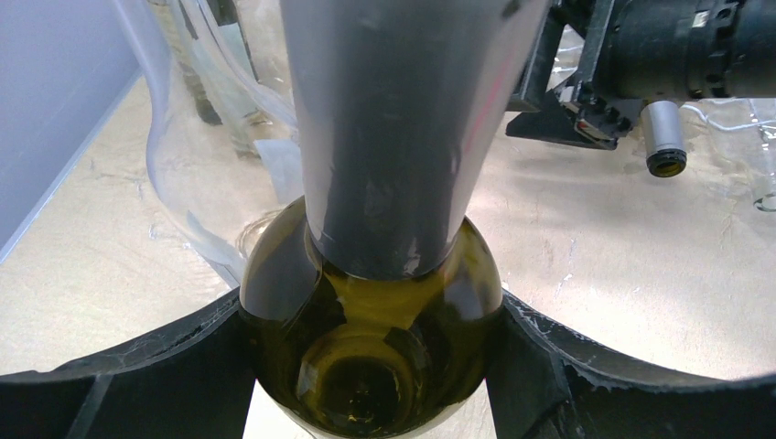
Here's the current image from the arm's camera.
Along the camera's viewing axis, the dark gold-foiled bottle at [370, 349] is 9 centimeters out.
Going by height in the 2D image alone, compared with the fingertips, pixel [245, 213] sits higher.
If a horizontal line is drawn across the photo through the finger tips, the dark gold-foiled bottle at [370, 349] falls below it.
